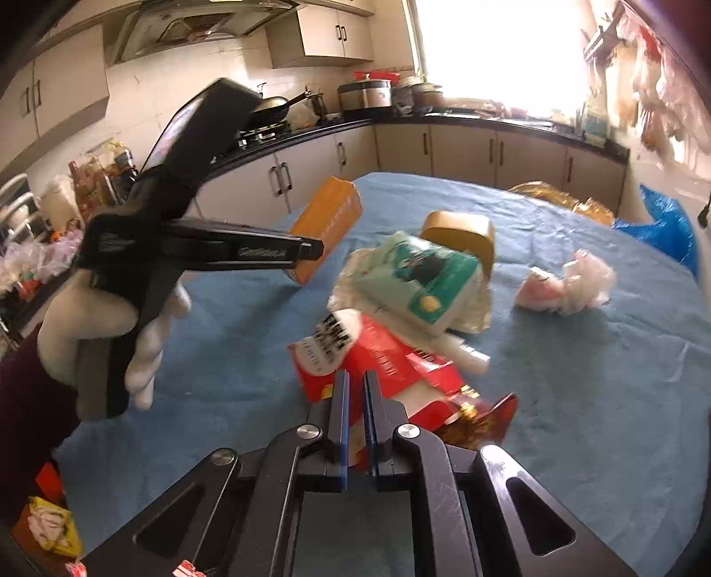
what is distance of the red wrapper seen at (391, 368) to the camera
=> The red wrapper seen at (391, 368) appears at a camera distance of 126 mm.
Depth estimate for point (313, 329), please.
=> Along the camera's viewing axis, point (313, 329) is 205 mm out.
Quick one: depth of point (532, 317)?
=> From where the picture was taken, point (532, 317) is about 181 mm away.
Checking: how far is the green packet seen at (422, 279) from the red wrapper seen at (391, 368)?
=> A straight line from the green packet seen at (422, 279) to the red wrapper seen at (391, 368) would be 60 mm long.
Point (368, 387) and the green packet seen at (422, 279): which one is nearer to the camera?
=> From the camera's viewpoint, the closer of point (368, 387) and the green packet seen at (422, 279) is point (368, 387).
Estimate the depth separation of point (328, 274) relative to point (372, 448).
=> Subtracting the depth of point (372, 448) from that of point (328, 274) gives 180 mm.
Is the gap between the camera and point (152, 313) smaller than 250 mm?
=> Yes.
